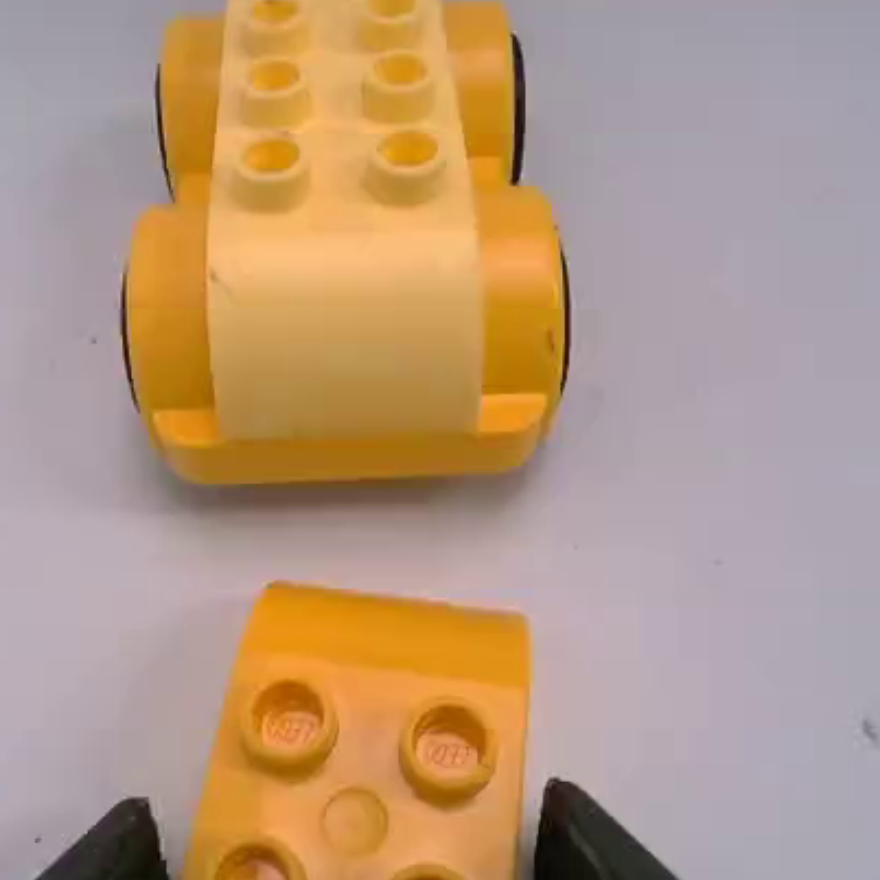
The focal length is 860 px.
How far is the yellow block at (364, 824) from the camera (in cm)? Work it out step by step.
Real size ~ 3.1 cm
Opposite edges: (197, 813), (516, 835)
Size in pixels = sqrt((516 - 197)**2 + (835 - 813)**2) = 320 px
Depth = focal length * real size / size in pixels = 860 * 3.1 / 320 = 8.3 cm
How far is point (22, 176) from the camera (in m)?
0.166
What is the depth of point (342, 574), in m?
0.119
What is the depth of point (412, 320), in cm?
9.9
